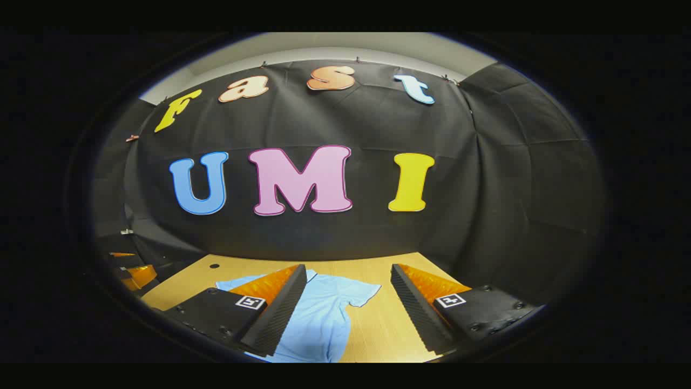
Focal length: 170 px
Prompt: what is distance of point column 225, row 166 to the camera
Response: Looks like 46.2cm.

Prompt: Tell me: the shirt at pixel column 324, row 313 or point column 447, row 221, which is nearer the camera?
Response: The nearer one is the shirt at pixel column 324, row 313.

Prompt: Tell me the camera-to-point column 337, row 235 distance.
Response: About 66.6cm from the camera.

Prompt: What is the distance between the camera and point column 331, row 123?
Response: 47.7cm, roughly.

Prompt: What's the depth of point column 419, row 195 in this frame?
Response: Its depth is about 63.2cm.

